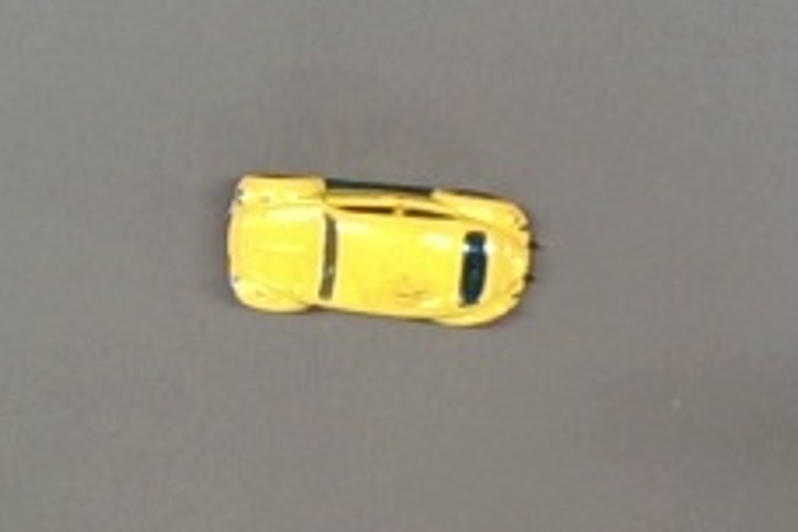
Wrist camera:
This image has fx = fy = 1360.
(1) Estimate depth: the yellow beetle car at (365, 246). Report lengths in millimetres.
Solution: 458 mm
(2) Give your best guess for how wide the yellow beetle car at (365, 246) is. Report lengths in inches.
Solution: 1.8 in
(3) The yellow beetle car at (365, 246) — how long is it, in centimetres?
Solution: 10.6 cm
